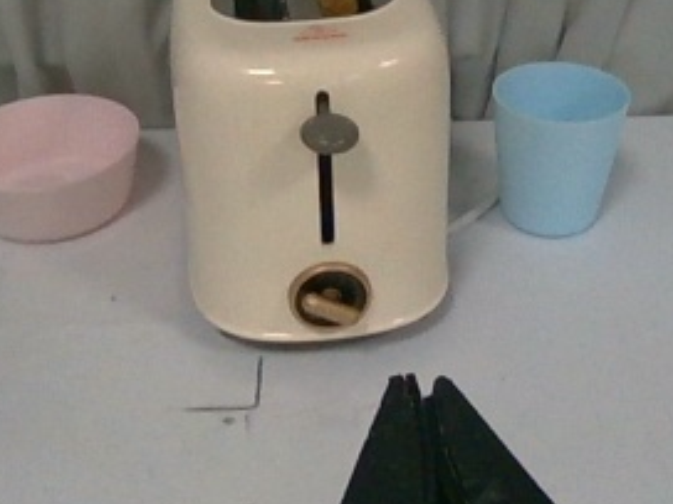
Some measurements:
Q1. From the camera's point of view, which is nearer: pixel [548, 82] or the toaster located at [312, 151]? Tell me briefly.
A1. Should be the toaster located at [312, 151].

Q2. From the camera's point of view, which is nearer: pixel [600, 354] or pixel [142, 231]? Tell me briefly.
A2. Should be pixel [600, 354].

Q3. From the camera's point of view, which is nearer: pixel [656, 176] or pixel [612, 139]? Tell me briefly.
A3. Should be pixel [612, 139].

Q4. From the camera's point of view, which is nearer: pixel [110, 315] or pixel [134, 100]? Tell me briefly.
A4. Should be pixel [110, 315].

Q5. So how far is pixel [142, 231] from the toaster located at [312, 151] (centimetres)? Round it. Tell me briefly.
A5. I get 21 cm.

